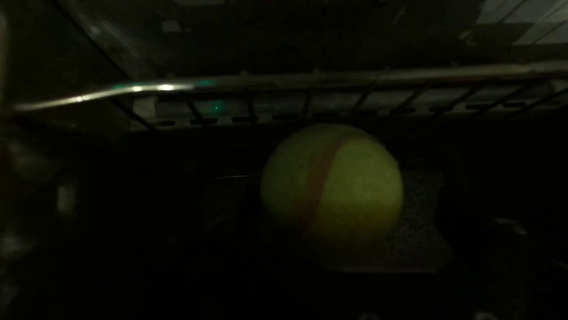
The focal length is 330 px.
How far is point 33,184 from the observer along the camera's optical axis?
3.94 inches

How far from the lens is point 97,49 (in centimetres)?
14.6

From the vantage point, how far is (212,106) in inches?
6.94

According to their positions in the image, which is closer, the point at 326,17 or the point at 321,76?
the point at 321,76

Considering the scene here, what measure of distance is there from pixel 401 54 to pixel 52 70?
0.159 meters

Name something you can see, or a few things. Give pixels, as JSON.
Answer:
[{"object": "tennis ball", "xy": [333, 186]}, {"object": "wire rack bar", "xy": [284, 82]}]

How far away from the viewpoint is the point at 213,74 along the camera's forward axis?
18.2 centimetres

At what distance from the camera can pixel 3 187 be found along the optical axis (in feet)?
0.293

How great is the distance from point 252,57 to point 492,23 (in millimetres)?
117

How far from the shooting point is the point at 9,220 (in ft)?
0.297

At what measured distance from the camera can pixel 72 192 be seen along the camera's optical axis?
0.392 ft

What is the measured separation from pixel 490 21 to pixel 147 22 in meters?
0.155

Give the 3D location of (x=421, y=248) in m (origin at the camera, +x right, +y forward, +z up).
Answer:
(0.128, 0.307, -0.082)

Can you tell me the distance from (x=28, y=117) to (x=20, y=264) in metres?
0.043

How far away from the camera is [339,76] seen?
9.6cm

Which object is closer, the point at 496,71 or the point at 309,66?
the point at 496,71

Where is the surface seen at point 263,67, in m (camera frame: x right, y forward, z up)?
(-0.012, 0.178, 0.052)

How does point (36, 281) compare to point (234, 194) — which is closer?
point (36, 281)
